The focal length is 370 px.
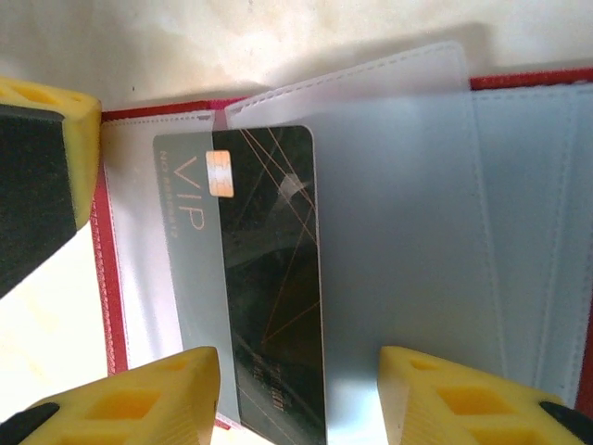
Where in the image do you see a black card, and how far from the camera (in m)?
(269, 278), 0.095 m

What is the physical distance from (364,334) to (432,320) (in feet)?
0.06

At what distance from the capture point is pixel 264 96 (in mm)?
95

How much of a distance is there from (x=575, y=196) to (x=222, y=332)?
0.09 meters

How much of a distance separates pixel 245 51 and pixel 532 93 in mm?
67

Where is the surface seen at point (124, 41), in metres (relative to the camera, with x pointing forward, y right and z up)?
(0.111, -0.053, 0.057)

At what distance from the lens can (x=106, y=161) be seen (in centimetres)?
12.6

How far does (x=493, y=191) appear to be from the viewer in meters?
0.08

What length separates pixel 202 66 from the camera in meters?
0.10

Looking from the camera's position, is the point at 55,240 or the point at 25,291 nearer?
the point at 55,240

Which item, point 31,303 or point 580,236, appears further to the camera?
point 31,303

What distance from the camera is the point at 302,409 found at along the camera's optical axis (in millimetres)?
98

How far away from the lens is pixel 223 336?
0.358ft

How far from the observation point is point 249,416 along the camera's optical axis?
0.11 m

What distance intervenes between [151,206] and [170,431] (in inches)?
3.06

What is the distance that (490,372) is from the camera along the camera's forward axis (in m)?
0.09

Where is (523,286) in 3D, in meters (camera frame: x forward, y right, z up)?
(0.079, 0.050, -0.013)

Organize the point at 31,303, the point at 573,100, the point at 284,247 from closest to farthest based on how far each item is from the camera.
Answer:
the point at 573,100 → the point at 284,247 → the point at 31,303

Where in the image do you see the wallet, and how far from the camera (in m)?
(104, 278), 0.140 m
